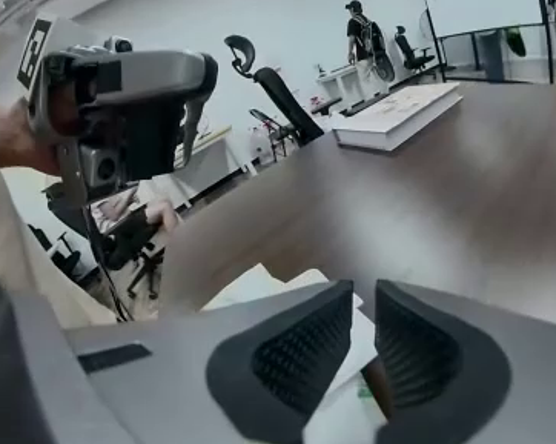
Say the depth of the point at <349, 192>.
around 31 cm
The point at <284, 0> — depth?
around 255 cm
The point at <263, 62> or the point at <487, 114>: which one is farther away from the camera?
the point at <263, 62>
which of the point at <546, 97> and the point at <440, 23> does the camera see from farther away
the point at <440, 23>
At what distance from the camera does the point at <261, 139> appear?
around 318 cm
